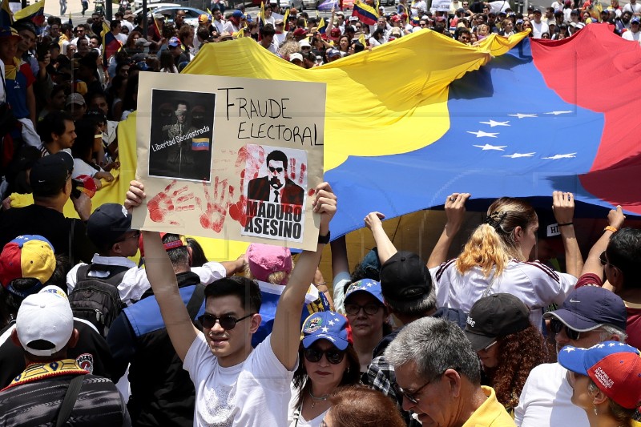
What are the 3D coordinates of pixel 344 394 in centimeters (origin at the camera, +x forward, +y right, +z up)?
(241, 7, -50)

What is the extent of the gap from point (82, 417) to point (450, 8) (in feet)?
65.9

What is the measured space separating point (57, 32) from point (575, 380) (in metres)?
15.2

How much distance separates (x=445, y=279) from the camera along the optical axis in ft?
13.0

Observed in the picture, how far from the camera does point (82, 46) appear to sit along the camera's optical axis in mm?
12383

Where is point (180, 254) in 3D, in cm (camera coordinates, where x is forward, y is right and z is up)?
(384, -62, -18)

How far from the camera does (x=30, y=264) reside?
12.4 ft

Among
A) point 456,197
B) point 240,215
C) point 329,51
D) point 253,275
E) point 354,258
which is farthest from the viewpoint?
point 329,51

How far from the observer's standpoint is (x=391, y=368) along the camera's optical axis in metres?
3.13

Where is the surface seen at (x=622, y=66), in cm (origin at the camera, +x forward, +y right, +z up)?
(734, 255, 125)

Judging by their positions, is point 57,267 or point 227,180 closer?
point 227,180

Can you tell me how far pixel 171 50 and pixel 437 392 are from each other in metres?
9.81

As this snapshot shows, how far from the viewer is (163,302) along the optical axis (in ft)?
10.3

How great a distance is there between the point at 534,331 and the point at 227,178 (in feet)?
4.15

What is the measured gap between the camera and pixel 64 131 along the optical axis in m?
6.42

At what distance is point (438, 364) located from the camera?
252 centimetres

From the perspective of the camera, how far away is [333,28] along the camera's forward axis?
663 inches

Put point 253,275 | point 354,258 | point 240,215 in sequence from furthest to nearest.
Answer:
point 354,258
point 253,275
point 240,215

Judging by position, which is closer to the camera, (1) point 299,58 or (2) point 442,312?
(2) point 442,312

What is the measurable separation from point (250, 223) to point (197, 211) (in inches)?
8.1

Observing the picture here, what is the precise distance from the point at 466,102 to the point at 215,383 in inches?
174

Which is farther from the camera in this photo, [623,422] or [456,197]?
[456,197]

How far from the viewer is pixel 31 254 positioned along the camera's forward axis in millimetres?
3809
